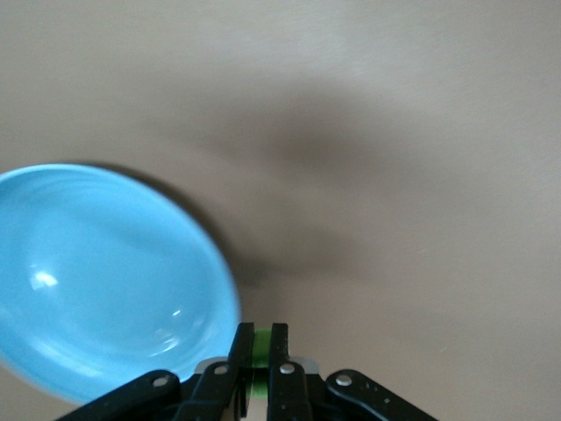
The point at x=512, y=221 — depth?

21.2 cm

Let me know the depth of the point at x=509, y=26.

17.3 cm

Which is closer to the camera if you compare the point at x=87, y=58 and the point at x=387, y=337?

the point at x=87, y=58

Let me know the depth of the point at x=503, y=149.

19.6 cm

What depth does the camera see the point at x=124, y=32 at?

18.7 cm

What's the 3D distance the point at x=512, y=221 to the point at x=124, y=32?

25.6 cm

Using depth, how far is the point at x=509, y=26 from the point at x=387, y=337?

20.8 cm

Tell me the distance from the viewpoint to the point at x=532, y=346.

24.7 cm

